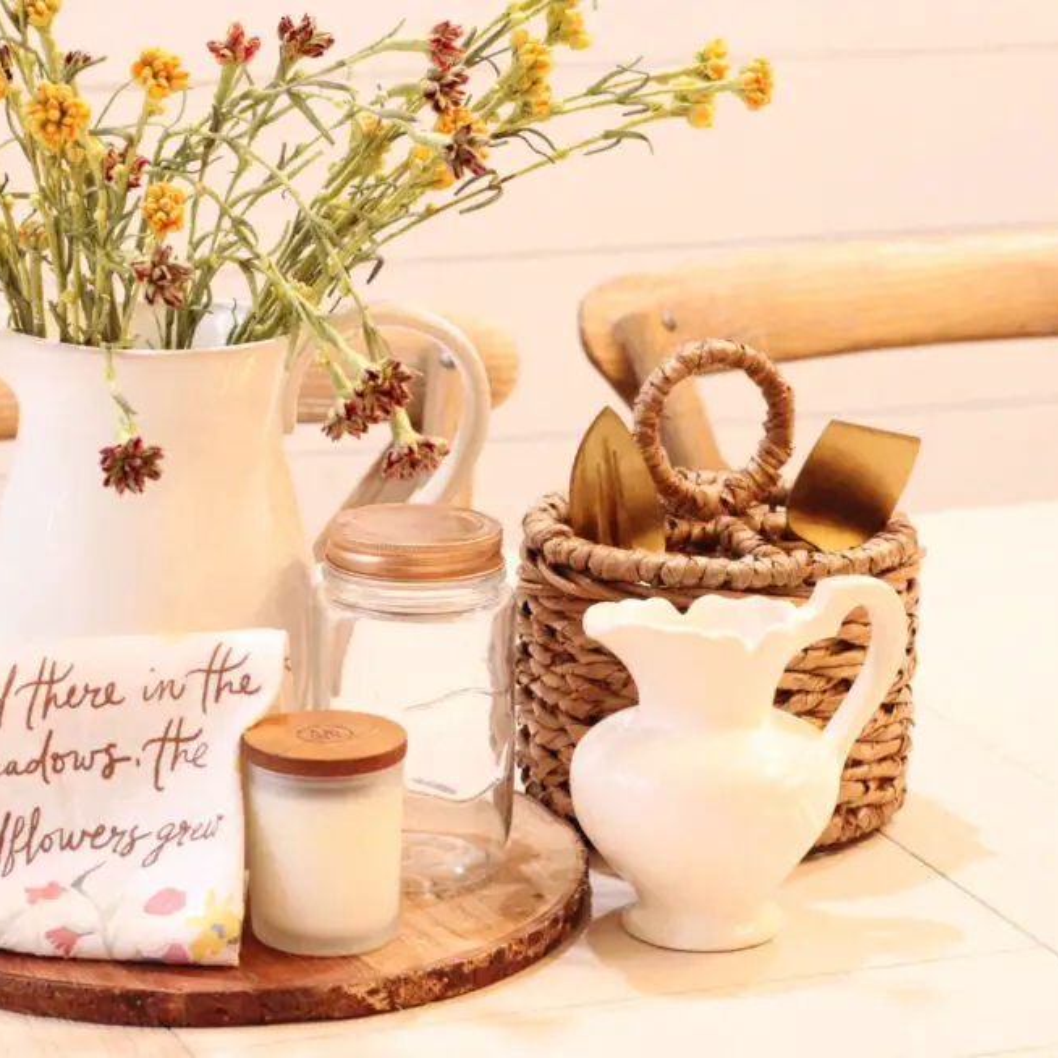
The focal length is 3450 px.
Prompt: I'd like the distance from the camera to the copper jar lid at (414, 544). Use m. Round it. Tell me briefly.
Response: The camera is 1.5 m from the copper jar lid at (414, 544).

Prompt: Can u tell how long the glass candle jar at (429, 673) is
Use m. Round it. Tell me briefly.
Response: 0.2 m end to end.

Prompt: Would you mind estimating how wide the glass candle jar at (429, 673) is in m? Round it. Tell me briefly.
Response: Around 0.1 m across.

